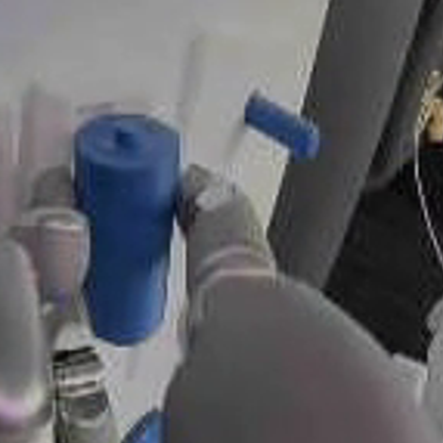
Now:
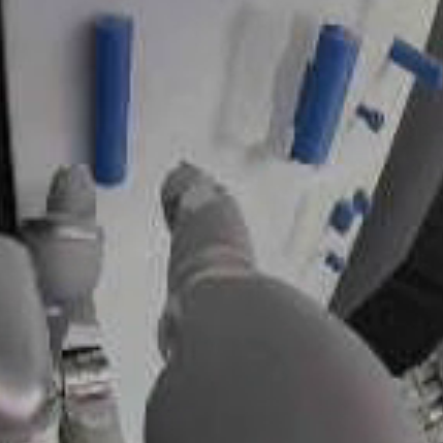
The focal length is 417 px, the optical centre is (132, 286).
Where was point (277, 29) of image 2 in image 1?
[15, 134]
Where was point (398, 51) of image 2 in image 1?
[260, 115]
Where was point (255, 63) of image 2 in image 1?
out of view
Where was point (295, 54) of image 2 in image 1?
[62, 161]
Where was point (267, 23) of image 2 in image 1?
out of view
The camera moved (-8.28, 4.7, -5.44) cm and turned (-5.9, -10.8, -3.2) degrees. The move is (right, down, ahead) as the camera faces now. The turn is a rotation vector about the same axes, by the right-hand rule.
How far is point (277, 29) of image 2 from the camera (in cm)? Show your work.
Same point in image 1: (15, 134)
Lens distortion: too large to triangulate
Estimated depth ≈ 18.5 cm
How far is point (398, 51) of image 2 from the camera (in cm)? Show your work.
Same point in image 1: (260, 115)
Lens distortion: too large to triangulate
Estimated depth ≈ 24.9 cm
